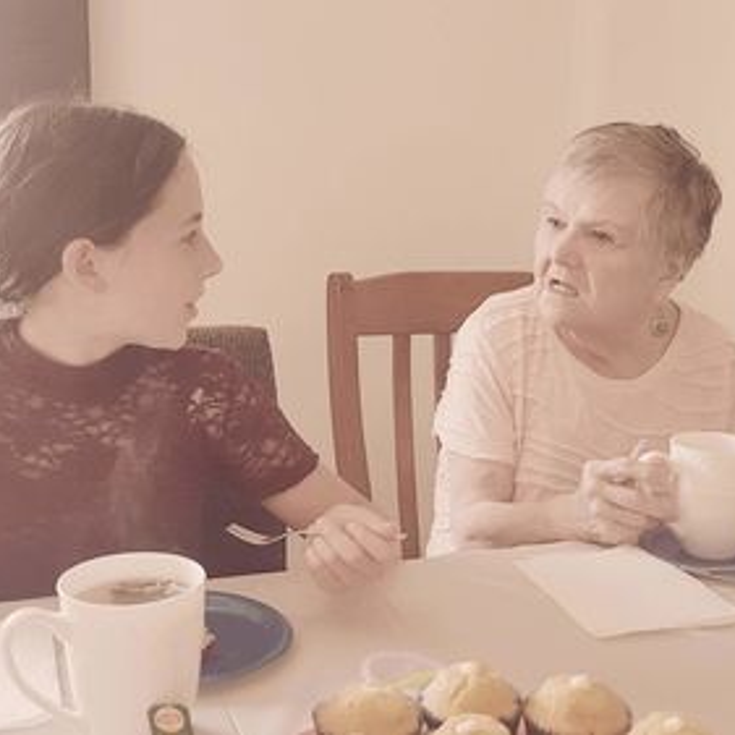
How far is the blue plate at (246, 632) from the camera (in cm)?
102.1
